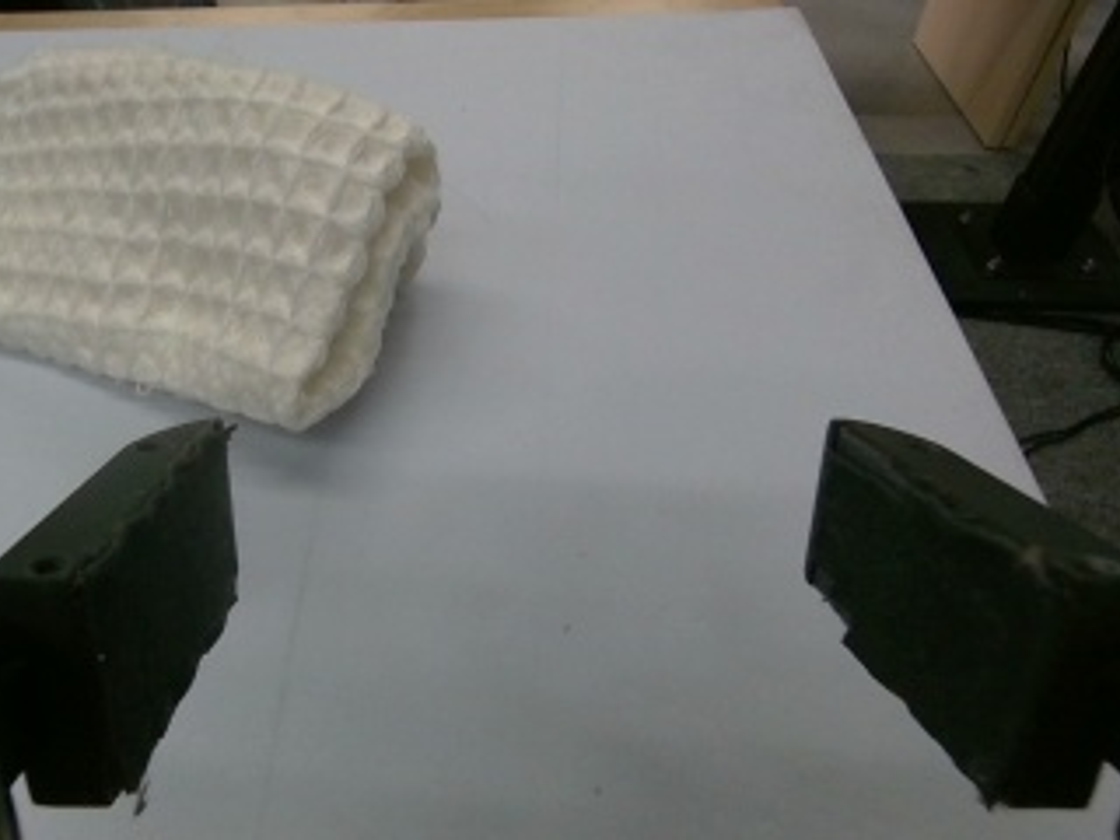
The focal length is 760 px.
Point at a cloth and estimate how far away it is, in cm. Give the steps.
Pixel: (176, 225)
Edge pixels: (115, 380), (207, 60)
Apparent size = sqrt((207 - 115)**2 + (380 - 60)**2) = 333 px
Physical size ~ 8.3 cm
Depth = focal length * physical size / apparent size = 760 * 8.3 / 333 = 18.9 cm
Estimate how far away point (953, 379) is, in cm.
17.8
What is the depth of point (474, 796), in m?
0.124
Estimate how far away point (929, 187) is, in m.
1.454
